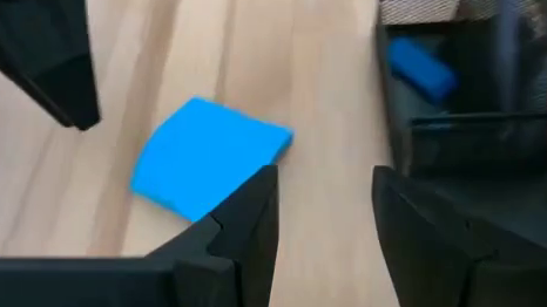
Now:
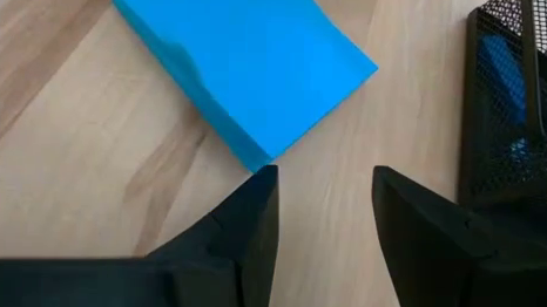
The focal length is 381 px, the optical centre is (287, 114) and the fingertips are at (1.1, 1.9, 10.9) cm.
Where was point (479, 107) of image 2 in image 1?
[398, 94]
